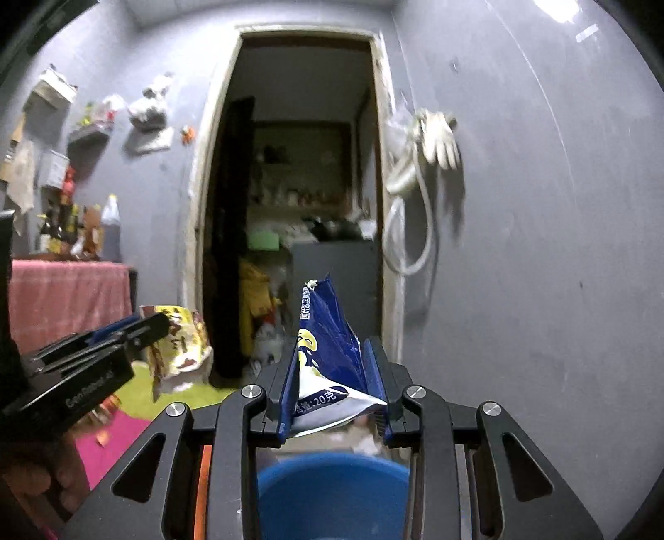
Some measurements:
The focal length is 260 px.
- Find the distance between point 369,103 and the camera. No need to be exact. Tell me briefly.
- Point 369,103 appears at a camera distance of 1.54 metres.
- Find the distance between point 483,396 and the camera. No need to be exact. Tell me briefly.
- Point 483,396 appears at a camera distance of 0.50 metres.
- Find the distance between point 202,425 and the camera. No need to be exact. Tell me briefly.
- Point 202,425 appears at a camera distance of 0.06 metres.
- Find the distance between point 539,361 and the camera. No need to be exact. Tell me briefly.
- Point 539,361 appears at a camera distance of 0.35 metres.
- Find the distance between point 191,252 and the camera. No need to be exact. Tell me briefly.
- Point 191,252 appears at a camera distance of 0.78 metres.
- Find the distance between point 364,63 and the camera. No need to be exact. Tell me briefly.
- Point 364,63 appears at a camera distance of 1.24 metres.
